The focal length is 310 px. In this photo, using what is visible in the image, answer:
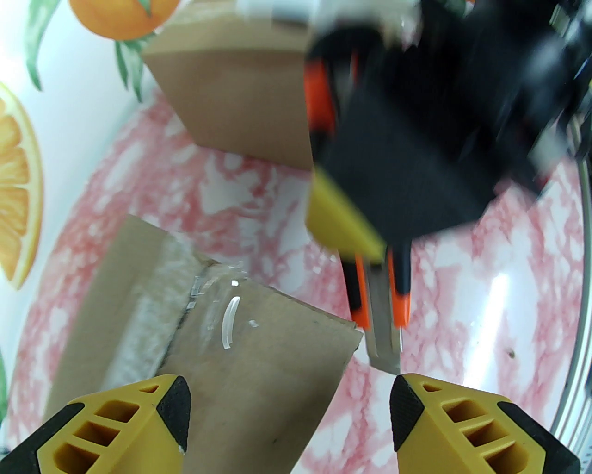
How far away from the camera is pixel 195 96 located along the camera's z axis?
0.277m

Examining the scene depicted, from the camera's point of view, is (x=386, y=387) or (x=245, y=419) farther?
(x=386, y=387)

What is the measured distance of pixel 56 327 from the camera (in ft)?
1.044

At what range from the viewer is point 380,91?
0.078 metres

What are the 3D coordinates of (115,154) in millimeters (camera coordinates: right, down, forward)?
(-264, -129, 409)

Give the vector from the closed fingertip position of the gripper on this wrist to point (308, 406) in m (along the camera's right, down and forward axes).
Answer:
(0.013, 0.020, 0.018)

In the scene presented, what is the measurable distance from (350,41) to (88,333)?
18.0 centimetres

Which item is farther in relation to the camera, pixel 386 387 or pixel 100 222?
pixel 100 222

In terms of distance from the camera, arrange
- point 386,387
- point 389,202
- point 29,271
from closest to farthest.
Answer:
point 389,202
point 386,387
point 29,271

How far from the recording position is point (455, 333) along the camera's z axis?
25.5cm

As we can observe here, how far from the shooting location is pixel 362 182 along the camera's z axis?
0.304 ft

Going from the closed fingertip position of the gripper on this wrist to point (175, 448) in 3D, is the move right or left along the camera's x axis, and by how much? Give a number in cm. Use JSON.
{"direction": "left", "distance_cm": 2.9}

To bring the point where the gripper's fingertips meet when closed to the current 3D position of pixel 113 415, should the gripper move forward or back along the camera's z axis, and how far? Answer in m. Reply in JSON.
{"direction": "back", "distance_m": 0.026}

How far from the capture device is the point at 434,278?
278 mm

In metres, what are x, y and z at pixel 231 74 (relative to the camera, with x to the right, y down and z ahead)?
(-0.049, -0.138, 0.233)

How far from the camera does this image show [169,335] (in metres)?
0.122

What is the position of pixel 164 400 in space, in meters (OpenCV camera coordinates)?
(-0.034, 0.045, 0.072)

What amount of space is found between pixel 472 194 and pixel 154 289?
12.9 centimetres

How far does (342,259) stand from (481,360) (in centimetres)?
21.8

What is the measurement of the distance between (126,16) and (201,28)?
10.79 inches

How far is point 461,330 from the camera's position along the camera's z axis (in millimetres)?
255

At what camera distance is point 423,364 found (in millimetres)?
251

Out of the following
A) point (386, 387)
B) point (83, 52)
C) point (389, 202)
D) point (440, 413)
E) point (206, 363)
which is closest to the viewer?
point (440, 413)

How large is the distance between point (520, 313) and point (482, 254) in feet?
0.260

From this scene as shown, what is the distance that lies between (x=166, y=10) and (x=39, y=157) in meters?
0.336

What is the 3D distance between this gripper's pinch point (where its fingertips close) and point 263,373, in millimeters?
25

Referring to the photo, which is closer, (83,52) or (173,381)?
(173,381)
